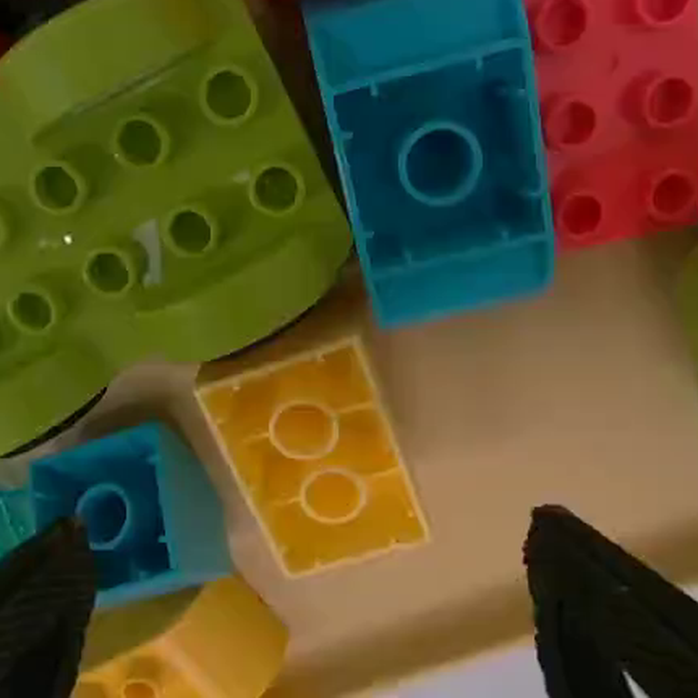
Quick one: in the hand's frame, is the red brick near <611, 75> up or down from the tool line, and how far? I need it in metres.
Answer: 0.062 metres up
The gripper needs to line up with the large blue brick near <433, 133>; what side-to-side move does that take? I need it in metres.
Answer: 0.021 metres right
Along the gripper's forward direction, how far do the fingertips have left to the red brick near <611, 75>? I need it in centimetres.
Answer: about 4.4 centimetres
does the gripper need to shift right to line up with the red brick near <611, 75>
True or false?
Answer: true
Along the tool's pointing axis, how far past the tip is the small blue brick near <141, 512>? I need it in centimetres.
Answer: about 3.2 centimetres
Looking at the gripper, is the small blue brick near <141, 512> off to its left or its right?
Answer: left
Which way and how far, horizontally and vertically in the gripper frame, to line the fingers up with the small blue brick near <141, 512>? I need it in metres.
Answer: 0.036 metres left; 0.024 metres down
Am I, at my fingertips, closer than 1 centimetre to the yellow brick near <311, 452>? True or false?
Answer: false
